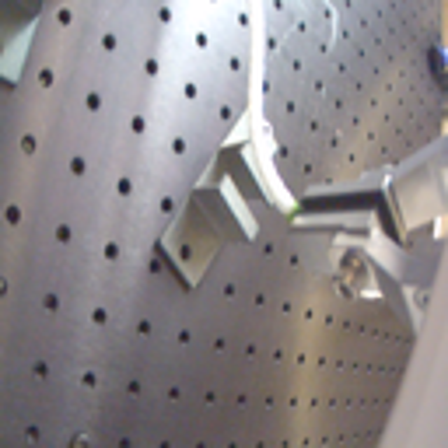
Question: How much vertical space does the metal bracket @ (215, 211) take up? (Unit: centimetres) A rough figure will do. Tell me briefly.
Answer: In this pose, the height of the metal bracket @ (215, 211) is 3 cm.

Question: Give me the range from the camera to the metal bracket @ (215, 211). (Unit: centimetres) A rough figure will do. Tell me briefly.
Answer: The metal bracket @ (215, 211) sits 19 cm from the camera.

